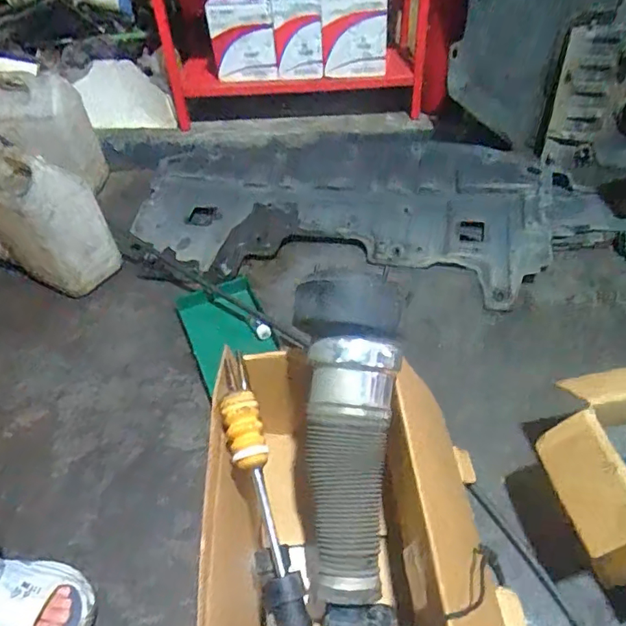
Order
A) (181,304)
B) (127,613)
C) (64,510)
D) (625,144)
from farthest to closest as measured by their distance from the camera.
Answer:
(625,144)
(181,304)
(64,510)
(127,613)

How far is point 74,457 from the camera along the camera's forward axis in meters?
0.991

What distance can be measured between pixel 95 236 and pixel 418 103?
3.735 feet

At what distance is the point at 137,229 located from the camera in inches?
56.43

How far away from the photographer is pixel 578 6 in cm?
134.1

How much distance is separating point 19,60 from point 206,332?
3.454ft

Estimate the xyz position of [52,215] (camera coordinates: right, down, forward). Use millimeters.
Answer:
(-592, -221, 1185)

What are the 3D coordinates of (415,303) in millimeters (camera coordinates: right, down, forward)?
(254, -23, 1227)

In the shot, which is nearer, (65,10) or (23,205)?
(23,205)

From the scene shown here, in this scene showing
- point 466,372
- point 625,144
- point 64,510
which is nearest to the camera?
point 64,510

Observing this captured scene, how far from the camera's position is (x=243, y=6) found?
1.481 metres

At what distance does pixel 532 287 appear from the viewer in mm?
1279

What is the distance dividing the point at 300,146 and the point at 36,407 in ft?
3.523

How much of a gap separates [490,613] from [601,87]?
1.493 metres

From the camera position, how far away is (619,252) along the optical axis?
135.4cm

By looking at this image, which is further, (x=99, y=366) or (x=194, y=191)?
(x=194, y=191)

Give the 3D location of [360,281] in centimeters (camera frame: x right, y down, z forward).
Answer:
(6.6, -4.3, 69.6)

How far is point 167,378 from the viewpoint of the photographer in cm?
110.4

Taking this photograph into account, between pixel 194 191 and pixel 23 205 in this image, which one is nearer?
pixel 23 205

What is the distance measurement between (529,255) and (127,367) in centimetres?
103.0

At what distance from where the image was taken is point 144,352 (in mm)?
1156

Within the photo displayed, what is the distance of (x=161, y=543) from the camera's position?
851mm

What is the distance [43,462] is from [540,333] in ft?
3.606
